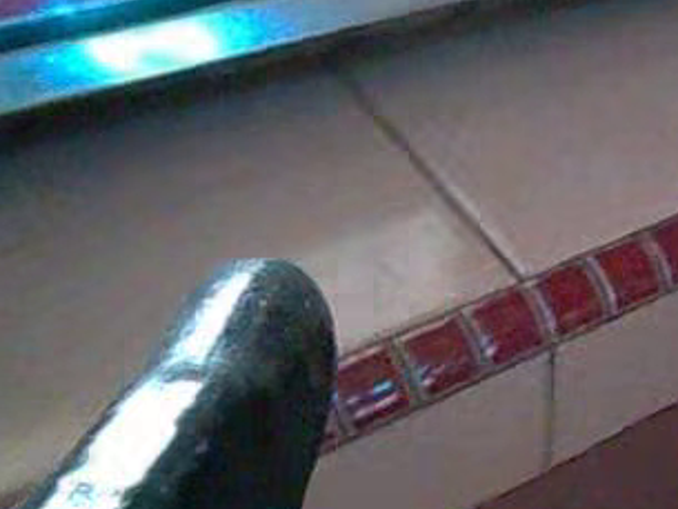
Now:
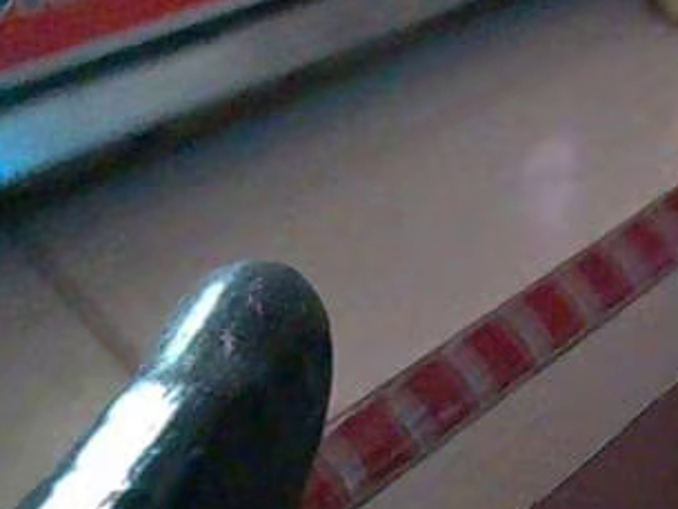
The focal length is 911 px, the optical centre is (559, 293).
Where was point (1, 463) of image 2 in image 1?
[336, 242]
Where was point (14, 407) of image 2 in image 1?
[344, 205]
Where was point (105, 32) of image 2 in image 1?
out of view
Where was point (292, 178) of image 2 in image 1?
[565, 67]
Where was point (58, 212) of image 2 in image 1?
[375, 67]
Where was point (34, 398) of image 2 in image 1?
[360, 201]
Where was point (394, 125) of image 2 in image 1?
[654, 37]
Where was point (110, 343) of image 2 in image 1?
[417, 170]
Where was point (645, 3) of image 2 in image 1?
out of view
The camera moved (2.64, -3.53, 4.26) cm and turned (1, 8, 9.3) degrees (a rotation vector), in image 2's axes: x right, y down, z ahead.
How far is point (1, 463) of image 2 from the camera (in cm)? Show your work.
Same point in image 1: (336, 242)
Lens distortion: small
Corrected for the turn = (336, 242) rotated by (-1, -8, -9.3) degrees = (192, 305)
Shift in x = 192 - 1 = 191 px
Pixels from centre = 192 - 559 = -367 px
Depth = (focal length * move right - pixels from centre * move ahead) / shift = (911 * 2.64 - (-367) * 4.26) / 191 = (2405.04 - (-1563.42)) / 191 = 3968.46 / 191 = 20.8 cm
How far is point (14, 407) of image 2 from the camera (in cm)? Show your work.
Same point in image 1: (344, 205)
Lens distortion: small
Corrected for the turn = (344, 205) rotated by (-1, -8, -9.3) degrees = (194, 265)
Shift in x = 194 - 14 = 180 px
Pixels from centre = 194 - 559 = -365 px
Depth = (focal length * move right - pixels from centre * move ahead) / shift = (911 * 2.64 - (-365) * 4.26) / 180 = (2405.04 - (-1554.9)) / 180 = 3959.94 / 180 = 22.0 cm
